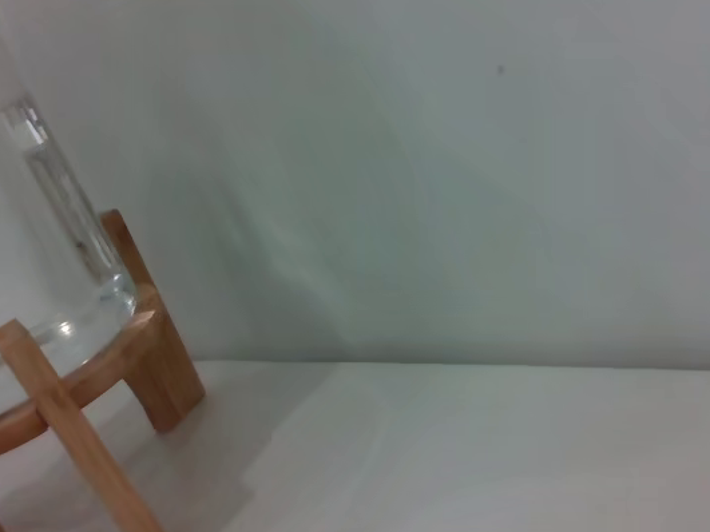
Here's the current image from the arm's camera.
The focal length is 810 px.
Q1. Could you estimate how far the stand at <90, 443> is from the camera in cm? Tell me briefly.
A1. 37 cm from the camera.

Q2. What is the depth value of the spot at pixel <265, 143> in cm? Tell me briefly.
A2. 48 cm, roughly.

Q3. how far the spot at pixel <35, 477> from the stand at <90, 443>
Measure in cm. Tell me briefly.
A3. Approximately 22 cm.

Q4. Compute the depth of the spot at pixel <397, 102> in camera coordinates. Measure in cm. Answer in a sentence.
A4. It's about 42 cm away.

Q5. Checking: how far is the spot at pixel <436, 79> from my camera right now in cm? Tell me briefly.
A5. 40 cm or so.

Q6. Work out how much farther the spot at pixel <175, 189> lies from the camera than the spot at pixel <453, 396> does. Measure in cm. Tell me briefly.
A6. Roughly 8 cm farther from the camera.

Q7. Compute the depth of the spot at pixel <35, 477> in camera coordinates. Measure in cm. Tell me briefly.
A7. About 55 cm from the camera.

